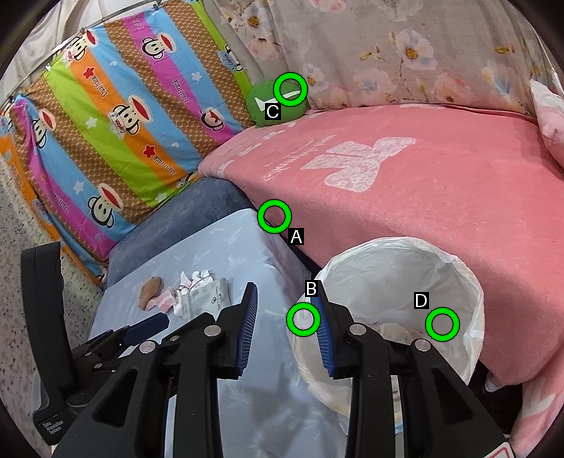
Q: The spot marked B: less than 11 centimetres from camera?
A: No.
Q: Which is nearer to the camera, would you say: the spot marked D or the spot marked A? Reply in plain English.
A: In the comparison between the spot marked D and the spot marked A, the closer to the camera is the spot marked D.
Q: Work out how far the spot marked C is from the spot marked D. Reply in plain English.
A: In the real scene, the spot marked C and the spot marked D are separated by 128.0 centimetres, point to point.
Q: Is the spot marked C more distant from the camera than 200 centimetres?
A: No.
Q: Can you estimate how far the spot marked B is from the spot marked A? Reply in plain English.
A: A string stretched from the spot marked A to the spot marked B would measure 43.4 centimetres.
